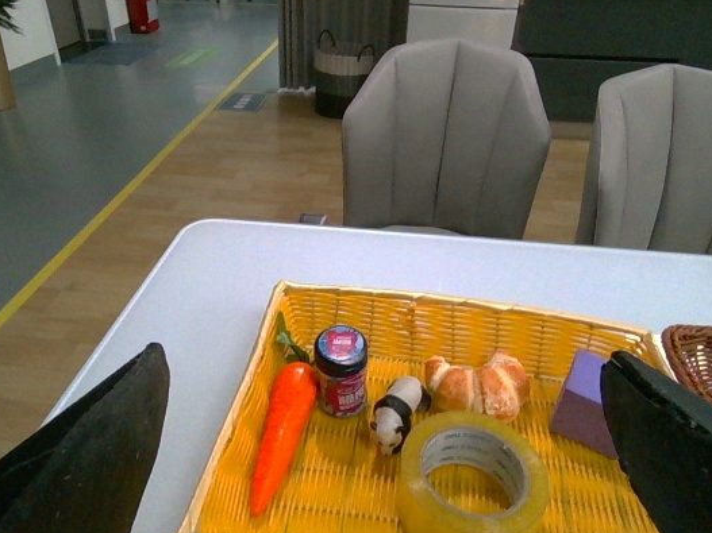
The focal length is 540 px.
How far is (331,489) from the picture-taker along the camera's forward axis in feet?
1.467

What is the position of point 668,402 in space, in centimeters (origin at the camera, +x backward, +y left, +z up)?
(-8.5, -4.8, -2.1)

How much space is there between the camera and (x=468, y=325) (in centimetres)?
56.6

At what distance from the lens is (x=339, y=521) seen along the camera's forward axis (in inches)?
16.68

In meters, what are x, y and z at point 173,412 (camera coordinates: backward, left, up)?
(-0.520, 0.178, -0.142)

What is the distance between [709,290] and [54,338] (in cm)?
172.6

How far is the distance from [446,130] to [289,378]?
0.704 meters

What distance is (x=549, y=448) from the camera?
0.494 m

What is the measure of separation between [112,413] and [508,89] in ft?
3.365

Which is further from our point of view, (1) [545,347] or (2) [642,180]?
(2) [642,180]

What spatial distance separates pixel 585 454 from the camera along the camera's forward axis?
490 millimetres

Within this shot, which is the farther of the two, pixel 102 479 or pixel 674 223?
pixel 674 223

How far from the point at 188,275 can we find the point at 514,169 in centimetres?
62.5

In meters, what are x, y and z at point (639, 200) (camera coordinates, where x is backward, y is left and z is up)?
(-1.028, -0.531, 0.125)

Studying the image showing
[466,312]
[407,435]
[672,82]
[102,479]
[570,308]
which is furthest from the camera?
[672,82]

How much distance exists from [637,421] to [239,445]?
38.6cm

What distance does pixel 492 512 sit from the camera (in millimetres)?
439

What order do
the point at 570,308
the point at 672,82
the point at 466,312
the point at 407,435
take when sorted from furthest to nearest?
the point at 672,82
the point at 570,308
the point at 466,312
the point at 407,435

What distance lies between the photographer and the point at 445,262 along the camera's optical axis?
0.780 meters

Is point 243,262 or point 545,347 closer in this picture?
point 545,347

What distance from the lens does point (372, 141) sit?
40.66 inches

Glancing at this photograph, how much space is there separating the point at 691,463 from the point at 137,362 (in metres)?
0.087

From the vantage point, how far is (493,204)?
3.475 feet
